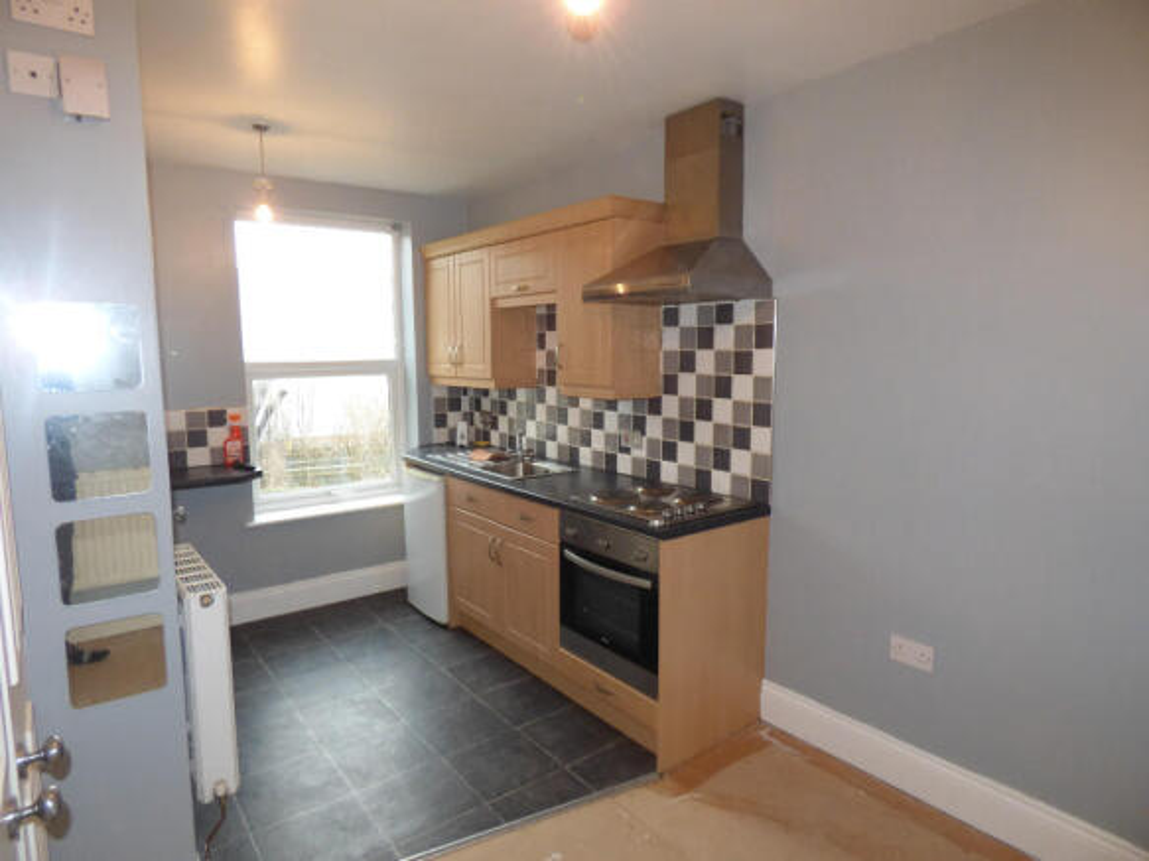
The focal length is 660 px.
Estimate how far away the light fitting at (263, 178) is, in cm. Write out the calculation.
Opposite edges: (262, 122), (263, 222)
Actual size ~ 42.1 cm
Size in the image = sqrt((263 - 262)**2 + (222 - 122)**2) = 100 px
Depth = focal length * actual size / size in the image = 660 * 42.1 / 100 = 277.9 cm
